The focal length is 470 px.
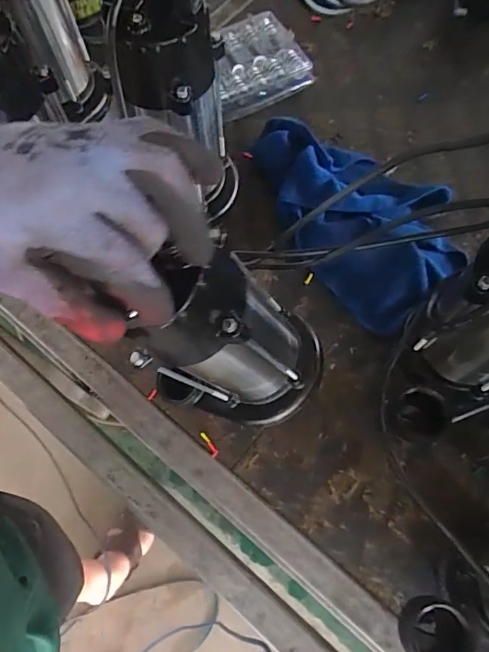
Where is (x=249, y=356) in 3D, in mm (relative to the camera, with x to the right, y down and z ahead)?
(3, 27, 402)

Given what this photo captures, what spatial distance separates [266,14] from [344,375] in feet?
1.807

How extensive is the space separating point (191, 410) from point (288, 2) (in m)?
0.650

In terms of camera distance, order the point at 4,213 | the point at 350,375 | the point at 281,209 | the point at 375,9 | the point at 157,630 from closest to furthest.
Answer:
the point at 4,213 < the point at 350,375 < the point at 281,209 < the point at 375,9 < the point at 157,630

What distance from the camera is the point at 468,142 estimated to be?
13.26 inches

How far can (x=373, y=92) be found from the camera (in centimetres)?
69.6

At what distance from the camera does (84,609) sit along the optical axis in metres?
1.070

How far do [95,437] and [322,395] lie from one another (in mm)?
262

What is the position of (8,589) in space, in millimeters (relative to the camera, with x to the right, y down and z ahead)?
(-154, 172, 291)

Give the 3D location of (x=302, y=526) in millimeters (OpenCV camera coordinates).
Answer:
(60, 210, 482)

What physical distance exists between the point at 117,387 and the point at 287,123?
402mm

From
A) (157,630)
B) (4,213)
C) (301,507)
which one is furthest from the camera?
(157,630)

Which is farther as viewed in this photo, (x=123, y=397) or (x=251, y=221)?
(x=251, y=221)

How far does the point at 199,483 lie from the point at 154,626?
35.73 inches

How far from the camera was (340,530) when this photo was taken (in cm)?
48.0

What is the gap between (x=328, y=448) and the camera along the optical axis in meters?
0.516

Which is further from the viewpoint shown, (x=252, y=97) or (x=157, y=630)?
(x=157, y=630)

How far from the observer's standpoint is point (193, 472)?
1.638 ft

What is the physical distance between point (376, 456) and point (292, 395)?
0.139 meters

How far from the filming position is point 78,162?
0.713ft

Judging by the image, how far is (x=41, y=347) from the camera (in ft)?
1.823

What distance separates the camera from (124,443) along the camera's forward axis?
1.684 feet
